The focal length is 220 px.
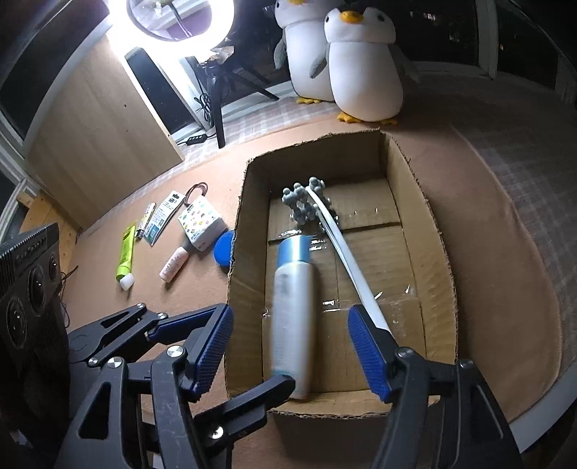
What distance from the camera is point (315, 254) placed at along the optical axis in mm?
236

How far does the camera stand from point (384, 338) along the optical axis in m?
0.08

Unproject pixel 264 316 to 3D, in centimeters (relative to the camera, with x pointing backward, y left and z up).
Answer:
(-21.8, 2.5, -6.6)

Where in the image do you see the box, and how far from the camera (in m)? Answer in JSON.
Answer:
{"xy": [436, 230], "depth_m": 0.145}

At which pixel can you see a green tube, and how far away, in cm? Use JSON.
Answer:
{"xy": [125, 252], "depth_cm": 35.6}

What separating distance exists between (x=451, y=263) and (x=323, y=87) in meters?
0.37

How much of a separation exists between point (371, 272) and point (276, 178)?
0.16 m

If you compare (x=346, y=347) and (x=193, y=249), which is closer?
(x=346, y=347)

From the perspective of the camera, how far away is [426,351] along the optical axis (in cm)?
15.5

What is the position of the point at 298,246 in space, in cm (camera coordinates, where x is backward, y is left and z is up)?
(-21.1, -0.8, 0.4)

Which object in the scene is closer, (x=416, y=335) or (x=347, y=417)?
(x=347, y=417)

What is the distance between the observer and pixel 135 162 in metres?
0.43

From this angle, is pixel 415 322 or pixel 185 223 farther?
pixel 185 223

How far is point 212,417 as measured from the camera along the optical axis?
6.8 cm

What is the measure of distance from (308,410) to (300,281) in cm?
10.8

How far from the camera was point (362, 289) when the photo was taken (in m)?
0.14

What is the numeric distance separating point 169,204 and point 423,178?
1.376ft

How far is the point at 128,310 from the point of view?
13.2cm

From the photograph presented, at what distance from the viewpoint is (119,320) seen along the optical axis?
4.75 inches
